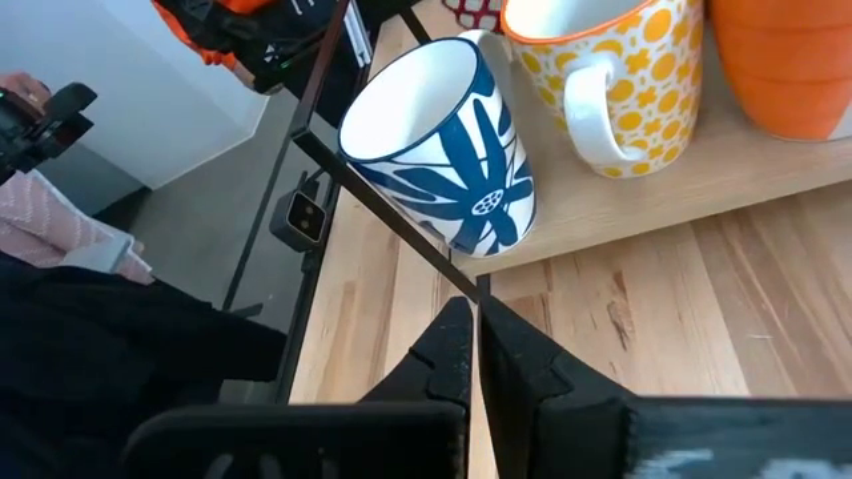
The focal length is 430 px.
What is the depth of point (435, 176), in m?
0.201
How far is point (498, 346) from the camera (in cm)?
7.9
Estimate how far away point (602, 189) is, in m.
0.257
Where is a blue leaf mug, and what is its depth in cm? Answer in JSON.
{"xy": [446, 140], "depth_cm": 19.0}
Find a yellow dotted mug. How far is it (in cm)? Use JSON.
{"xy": [619, 73], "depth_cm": 18.2}
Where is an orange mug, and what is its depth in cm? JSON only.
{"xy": [786, 67], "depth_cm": 17.4}
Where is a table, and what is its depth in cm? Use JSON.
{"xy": [692, 293], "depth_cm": 24.2}
